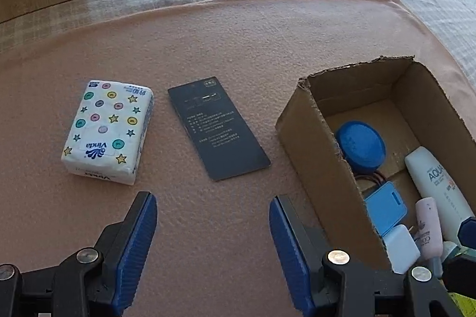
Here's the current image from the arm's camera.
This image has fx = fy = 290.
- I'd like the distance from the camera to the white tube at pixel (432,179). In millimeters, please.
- About 217mm from the camera.
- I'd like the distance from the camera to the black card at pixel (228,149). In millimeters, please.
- About 237mm from the camera.
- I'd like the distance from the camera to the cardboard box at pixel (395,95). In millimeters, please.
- About 284mm from the camera.
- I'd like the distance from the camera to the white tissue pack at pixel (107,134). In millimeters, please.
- About 198mm from the camera.
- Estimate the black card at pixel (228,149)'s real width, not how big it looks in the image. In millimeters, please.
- The black card at pixel (228,149): about 48mm.
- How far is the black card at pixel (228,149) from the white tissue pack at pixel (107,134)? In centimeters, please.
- Just about 9.7cm.
